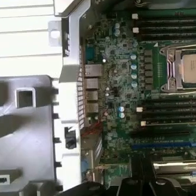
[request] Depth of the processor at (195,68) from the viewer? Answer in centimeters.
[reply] 34 cm, roughly.
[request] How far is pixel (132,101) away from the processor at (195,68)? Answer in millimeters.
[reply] Somewhere around 107 mm.
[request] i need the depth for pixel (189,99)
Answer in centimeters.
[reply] Approximately 34 cm.
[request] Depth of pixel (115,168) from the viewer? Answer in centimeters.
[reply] The depth is 36 cm.
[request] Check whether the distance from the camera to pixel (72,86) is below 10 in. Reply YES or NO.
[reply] YES
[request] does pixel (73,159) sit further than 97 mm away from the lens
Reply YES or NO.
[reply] YES
